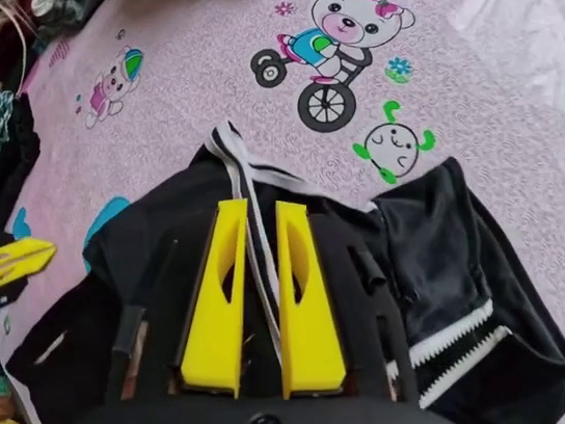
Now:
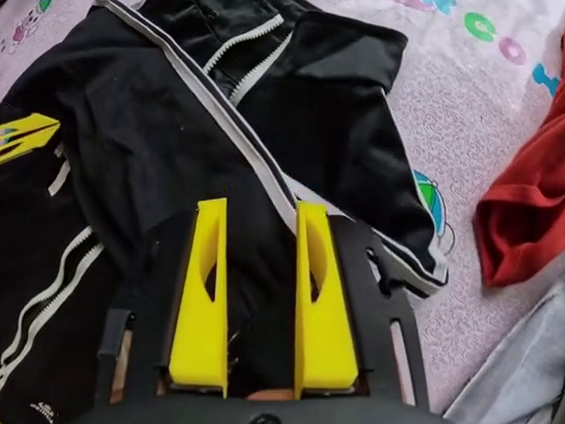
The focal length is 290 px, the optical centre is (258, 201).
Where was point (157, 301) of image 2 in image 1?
on the gripper
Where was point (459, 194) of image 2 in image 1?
out of view
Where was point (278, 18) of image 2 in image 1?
[489, 308]
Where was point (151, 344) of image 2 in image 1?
on the gripper
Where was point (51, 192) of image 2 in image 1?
hidden
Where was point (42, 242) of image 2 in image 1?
out of view
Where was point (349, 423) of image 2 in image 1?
on the gripper
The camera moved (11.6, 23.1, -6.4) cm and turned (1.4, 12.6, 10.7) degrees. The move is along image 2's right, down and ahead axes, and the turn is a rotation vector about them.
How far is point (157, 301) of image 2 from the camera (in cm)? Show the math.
Match in image 1: it moves with the camera, so can't triangulate
Depth ≈ 7.4 cm
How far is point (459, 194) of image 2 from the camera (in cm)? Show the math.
Match in image 1: out of view, so can't triangulate
Depth ≈ 21.5 cm
